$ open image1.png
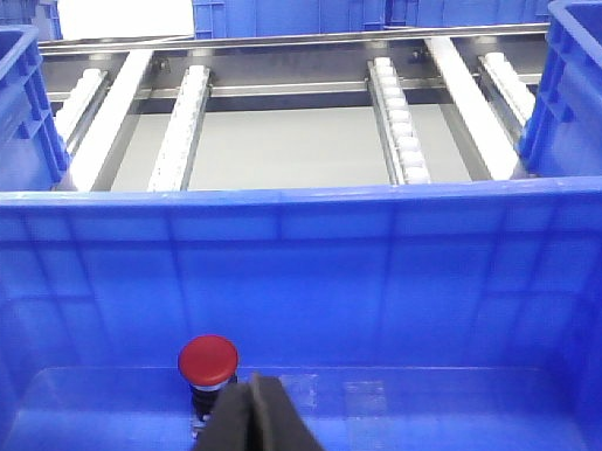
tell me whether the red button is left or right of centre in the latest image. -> left
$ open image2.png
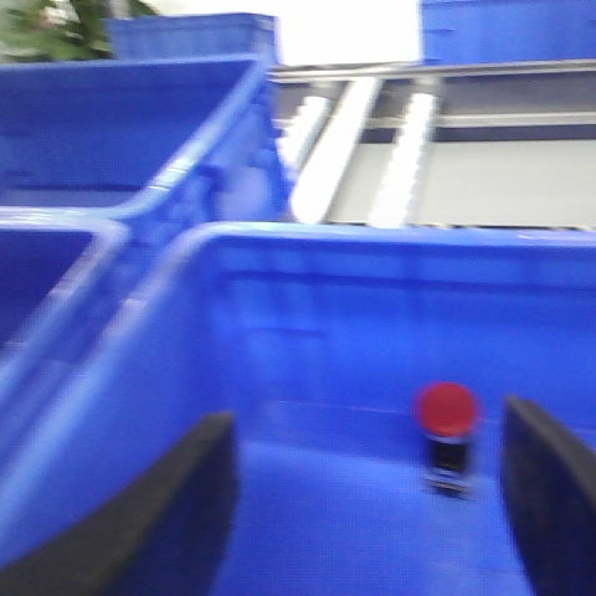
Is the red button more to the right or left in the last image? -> right
